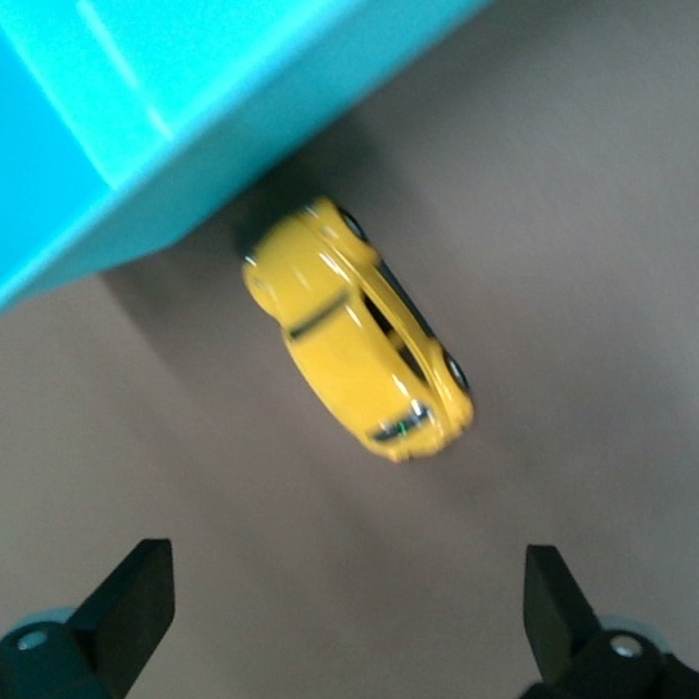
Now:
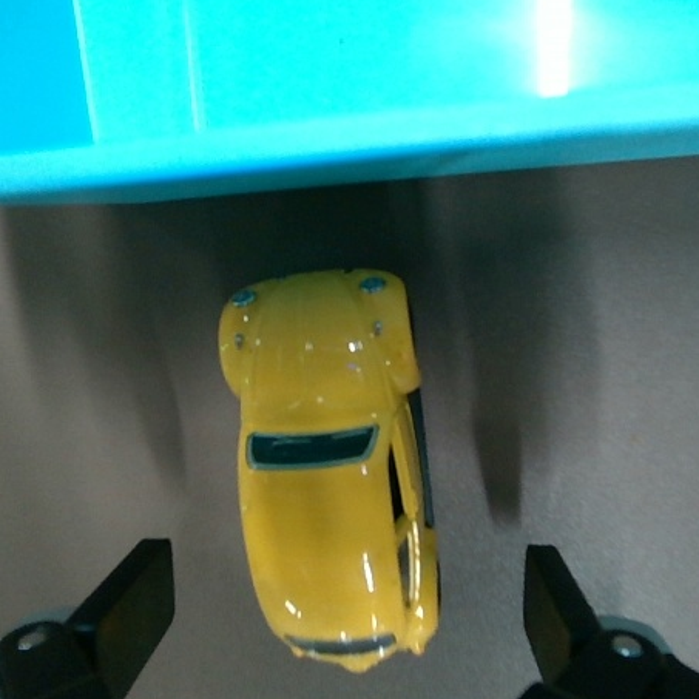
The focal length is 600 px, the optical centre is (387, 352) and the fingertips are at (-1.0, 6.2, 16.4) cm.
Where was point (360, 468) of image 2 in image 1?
[349, 313]
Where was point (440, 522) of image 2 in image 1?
[441, 335]
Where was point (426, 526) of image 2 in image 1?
[423, 339]
